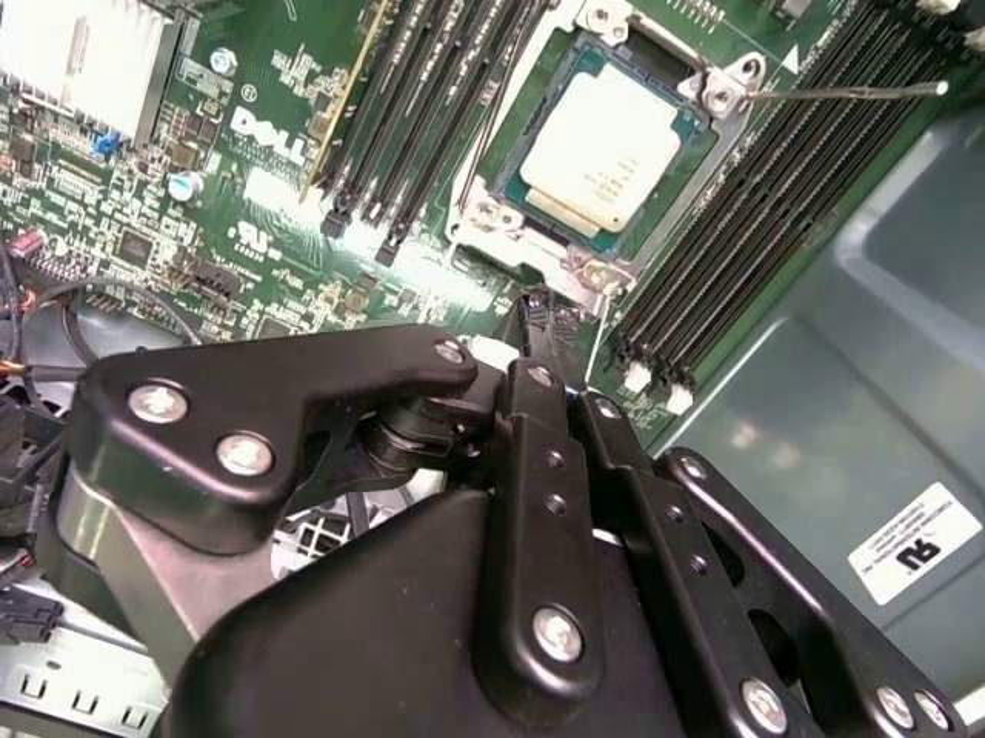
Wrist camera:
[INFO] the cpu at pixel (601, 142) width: 42 millimetres
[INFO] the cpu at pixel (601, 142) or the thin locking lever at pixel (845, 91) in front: the thin locking lever
